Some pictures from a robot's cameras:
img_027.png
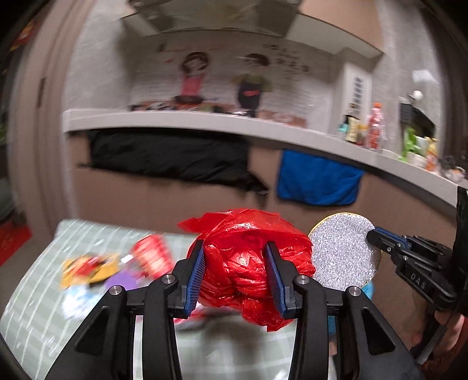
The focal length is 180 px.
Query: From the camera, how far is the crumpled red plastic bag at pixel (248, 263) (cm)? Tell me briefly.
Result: Around 10.0cm.
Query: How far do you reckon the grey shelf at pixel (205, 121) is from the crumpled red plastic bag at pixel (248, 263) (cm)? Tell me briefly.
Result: About 50.0cm.
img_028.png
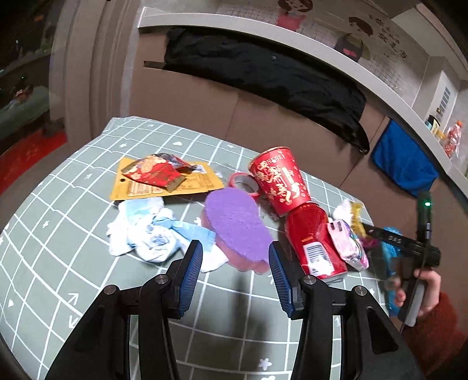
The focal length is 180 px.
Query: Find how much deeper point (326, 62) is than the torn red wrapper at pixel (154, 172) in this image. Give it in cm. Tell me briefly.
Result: Looks like 11.4cm.
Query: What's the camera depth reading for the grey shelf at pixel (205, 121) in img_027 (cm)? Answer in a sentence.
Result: It's 50.9cm away.
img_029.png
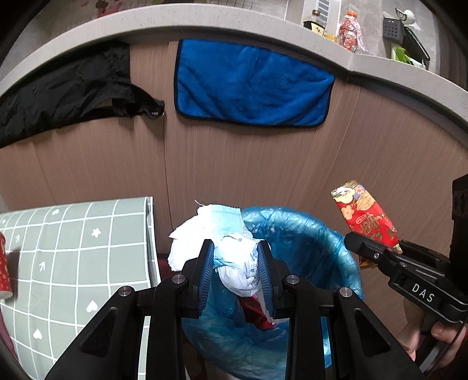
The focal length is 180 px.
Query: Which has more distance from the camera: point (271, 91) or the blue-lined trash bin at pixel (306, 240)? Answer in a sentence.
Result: Point (271, 91) is further away.
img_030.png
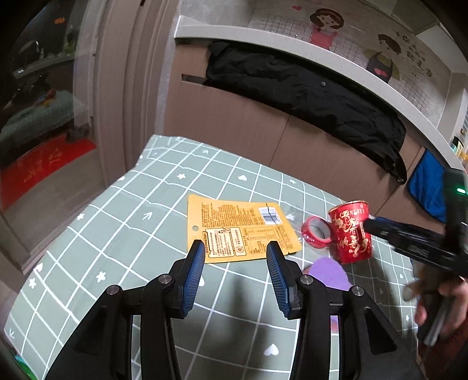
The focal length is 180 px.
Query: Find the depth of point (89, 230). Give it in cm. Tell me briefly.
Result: Estimated at 16.3cm.
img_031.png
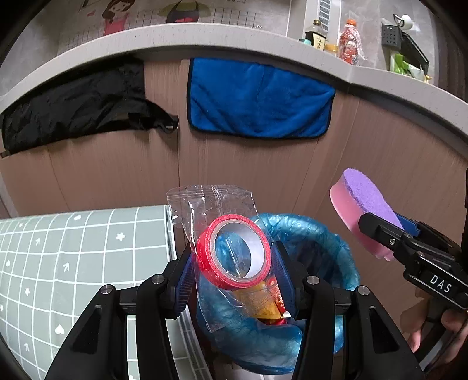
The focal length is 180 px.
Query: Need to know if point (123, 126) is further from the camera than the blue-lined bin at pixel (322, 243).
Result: yep
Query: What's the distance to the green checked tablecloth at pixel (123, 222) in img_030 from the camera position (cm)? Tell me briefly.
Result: Estimated at 18.8cm.
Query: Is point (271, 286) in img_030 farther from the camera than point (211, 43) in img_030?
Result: nope
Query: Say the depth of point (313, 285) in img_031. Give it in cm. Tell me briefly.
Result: Somewhere near 6.9cm.
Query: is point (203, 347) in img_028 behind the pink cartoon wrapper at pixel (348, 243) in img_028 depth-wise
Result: nope
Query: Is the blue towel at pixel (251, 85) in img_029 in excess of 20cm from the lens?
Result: yep
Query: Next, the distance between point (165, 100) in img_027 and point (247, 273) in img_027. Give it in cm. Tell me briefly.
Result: Estimated: 121.6cm.
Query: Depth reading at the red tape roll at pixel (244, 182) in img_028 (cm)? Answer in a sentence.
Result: It's about 27.5cm away.
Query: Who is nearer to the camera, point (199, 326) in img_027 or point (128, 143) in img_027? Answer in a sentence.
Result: It's point (199, 326) in img_027.
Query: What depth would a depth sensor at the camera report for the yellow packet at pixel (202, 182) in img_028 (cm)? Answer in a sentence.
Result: It's about 22.6cm away.
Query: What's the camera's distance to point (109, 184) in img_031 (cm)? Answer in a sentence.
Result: Its depth is about 40.7cm.
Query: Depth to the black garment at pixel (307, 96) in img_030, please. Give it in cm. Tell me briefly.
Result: Estimated at 41.4cm.
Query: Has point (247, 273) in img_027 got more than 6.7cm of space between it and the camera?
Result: yep
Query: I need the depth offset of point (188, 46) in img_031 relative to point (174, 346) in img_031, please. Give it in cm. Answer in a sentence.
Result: Point (188, 46) in img_031 is 11.9cm farther back.
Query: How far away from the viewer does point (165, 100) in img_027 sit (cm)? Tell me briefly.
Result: Around 99.4cm.
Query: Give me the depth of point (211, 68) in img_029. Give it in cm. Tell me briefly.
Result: 26.3cm, roughly.
